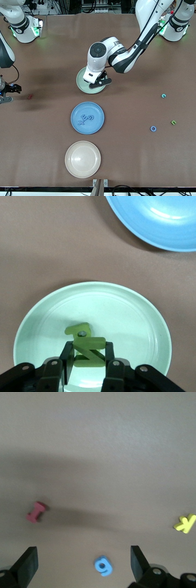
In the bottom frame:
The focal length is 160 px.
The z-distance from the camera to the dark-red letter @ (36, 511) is twenty-three centimetres.
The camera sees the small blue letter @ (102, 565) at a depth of twenty-seven centimetres.
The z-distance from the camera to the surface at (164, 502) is twenty-five centimetres.
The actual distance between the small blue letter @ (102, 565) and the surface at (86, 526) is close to eight centimetres.
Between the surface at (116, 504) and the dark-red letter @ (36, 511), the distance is twelve centimetres.
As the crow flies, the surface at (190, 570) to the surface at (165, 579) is twenty-four centimetres.
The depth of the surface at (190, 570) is twenty-eight centimetres.
